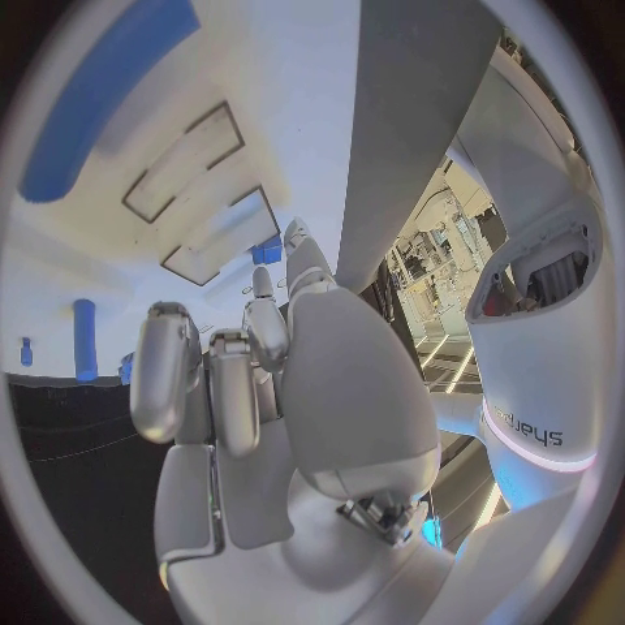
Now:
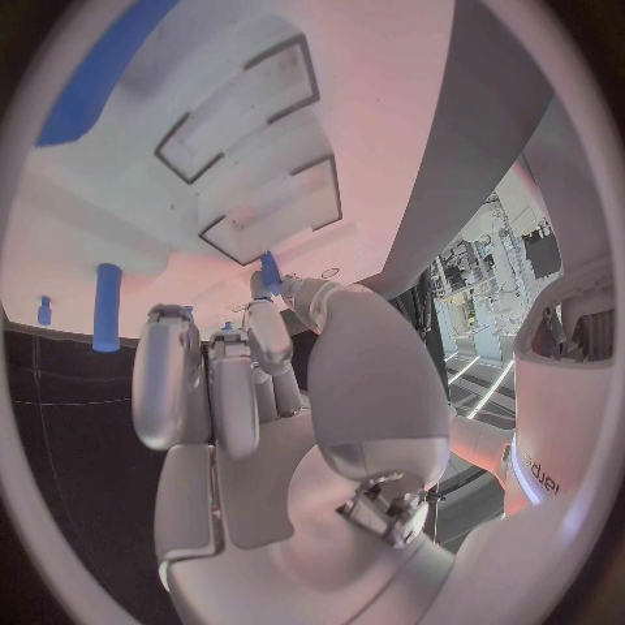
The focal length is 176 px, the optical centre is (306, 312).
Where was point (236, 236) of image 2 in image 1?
[193, 261]
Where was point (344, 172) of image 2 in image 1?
[278, 194]
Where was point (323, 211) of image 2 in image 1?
[263, 231]
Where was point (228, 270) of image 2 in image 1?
[189, 292]
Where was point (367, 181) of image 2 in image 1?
[301, 197]
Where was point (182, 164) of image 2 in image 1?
[144, 208]
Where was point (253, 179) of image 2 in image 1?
[200, 213]
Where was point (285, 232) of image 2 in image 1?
[233, 252]
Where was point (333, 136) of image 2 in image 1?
[264, 167]
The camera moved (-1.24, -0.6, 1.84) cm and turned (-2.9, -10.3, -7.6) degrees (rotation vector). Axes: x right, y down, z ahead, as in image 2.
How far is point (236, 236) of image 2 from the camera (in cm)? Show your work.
Same point in image 1: (193, 261)
Lens distortion: too large to triangulate
Estimated depth ≈ 9.9 cm
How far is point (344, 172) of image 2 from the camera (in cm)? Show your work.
Same point in image 1: (278, 194)
Lens distortion: too large to triangulate
Estimated depth ≈ 8.8 cm
